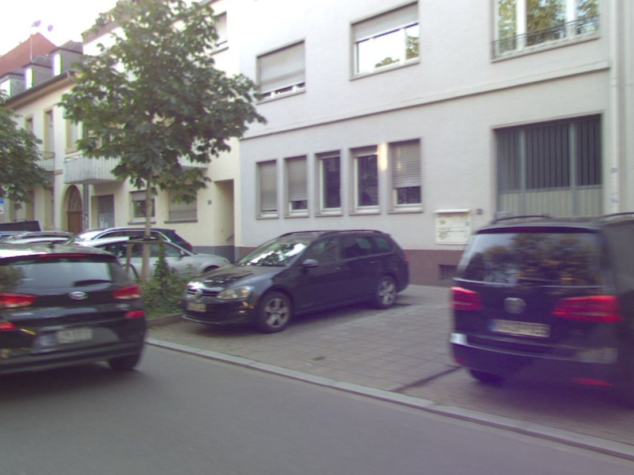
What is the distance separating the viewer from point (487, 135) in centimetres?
1200

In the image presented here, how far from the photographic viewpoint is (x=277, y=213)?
17432 mm

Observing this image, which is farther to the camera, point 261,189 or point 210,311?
point 261,189

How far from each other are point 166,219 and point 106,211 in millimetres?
5813

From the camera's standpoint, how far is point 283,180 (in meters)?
17.2

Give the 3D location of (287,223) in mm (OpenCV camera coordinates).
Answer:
(-845, -397, 17049)

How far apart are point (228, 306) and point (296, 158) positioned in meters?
9.01

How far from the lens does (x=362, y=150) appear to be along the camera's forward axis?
49.1 ft

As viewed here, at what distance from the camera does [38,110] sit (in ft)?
104

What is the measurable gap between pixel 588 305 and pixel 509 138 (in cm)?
907

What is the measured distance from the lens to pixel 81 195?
27.8 meters

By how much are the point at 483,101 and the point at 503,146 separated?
1059 mm

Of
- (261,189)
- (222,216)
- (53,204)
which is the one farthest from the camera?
(53,204)

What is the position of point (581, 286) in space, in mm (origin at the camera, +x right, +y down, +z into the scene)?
(2069, 374, 4308)

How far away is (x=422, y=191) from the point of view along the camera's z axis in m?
13.3

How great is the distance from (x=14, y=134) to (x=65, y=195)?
36.8 ft

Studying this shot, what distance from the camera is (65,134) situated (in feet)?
96.3

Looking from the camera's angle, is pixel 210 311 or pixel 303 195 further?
pixel 303 195

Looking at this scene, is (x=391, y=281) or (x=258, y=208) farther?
(x=258, y=208)

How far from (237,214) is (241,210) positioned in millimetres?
261

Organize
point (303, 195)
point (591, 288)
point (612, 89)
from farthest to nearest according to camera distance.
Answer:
point (303, 195)
point (612, 89)
point (591, 288)

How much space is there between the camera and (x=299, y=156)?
1670 cm

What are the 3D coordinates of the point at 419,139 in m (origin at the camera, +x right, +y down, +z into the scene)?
(2.46, -2.27, 13.57)
